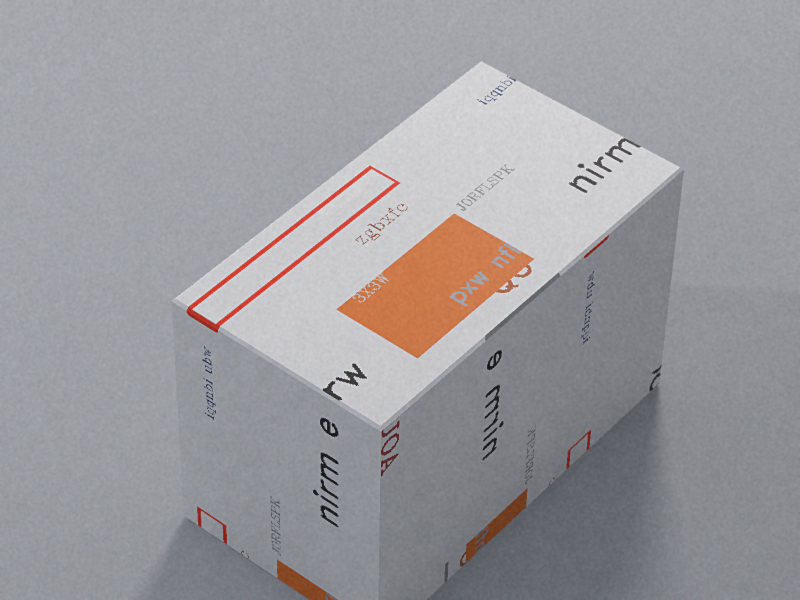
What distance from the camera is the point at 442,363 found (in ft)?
2.216

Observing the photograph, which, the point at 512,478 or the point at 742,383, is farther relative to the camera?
the point at 742,383

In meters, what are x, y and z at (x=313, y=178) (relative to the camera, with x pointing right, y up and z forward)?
(-0.026, 0.037, 0.845)

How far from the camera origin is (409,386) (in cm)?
67.0

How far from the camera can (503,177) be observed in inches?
28.51

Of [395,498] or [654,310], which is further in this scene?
[654,310]

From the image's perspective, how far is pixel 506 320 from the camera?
2.254ft

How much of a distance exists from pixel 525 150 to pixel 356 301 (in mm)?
72

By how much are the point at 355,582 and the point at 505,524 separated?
57 millimetres

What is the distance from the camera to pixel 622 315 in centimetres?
74.2

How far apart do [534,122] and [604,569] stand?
0.393 ft

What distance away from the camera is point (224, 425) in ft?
2.318

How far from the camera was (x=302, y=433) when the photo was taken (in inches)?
26.92

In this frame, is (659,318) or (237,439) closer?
(237,439)

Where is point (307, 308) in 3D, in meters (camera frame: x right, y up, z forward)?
(-0.023, -0.002, 0.688)

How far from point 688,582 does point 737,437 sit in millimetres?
55

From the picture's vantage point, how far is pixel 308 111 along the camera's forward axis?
86.8 centimetres

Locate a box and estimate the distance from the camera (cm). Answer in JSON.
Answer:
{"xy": [424, 342], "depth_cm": 68.0}
